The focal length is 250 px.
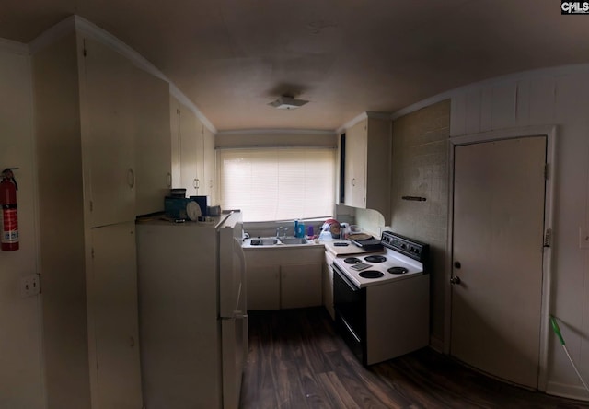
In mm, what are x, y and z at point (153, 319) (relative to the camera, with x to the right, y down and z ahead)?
(-846, 686, 1519)

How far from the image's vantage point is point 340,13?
3.80 feet

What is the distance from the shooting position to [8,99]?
1225 millimetres

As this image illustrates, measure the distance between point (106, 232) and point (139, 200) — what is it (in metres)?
0.33

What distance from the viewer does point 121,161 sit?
54.1 inches

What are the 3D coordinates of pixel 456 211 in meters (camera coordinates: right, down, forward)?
(1.41, 0.06, 2.21)

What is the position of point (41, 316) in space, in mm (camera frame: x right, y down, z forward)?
(-1319, 584, 1325)

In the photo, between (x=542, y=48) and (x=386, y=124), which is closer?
(x=542, y=48)

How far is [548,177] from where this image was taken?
178cm

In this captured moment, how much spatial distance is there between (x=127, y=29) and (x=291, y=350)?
2.66 meters

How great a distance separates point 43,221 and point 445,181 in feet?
9.29

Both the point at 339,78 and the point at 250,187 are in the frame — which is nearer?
the point at 339,78

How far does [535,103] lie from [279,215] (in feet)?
9.58

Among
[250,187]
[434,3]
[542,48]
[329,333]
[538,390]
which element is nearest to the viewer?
[434,3]

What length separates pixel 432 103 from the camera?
240 cm

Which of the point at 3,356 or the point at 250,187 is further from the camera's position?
the point at 250,187

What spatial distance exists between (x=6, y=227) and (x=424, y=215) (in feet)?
9.68

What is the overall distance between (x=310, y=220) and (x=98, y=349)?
9.59 feet

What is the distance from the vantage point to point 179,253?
1.49 meters

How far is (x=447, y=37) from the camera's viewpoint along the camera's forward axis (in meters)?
1.36

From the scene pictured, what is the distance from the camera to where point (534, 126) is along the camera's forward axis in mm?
1817

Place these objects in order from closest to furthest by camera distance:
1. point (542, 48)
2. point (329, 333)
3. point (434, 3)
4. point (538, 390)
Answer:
point (434, 3) < point (542, 48) < point (538, 390) < point (329, 333)

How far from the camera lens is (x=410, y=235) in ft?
8.79
